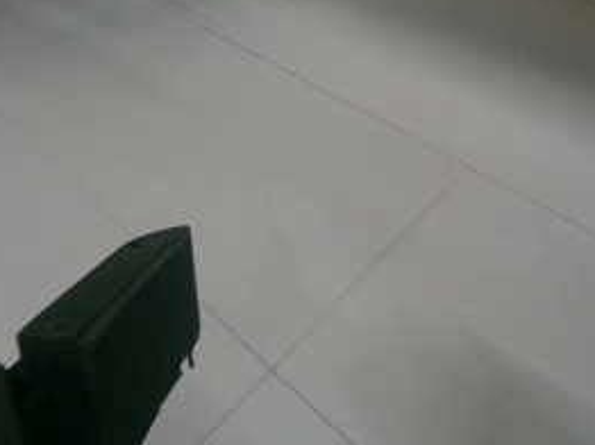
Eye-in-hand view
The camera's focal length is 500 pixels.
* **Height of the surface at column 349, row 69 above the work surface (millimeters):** 0
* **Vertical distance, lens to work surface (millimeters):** 135
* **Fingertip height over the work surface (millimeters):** 38
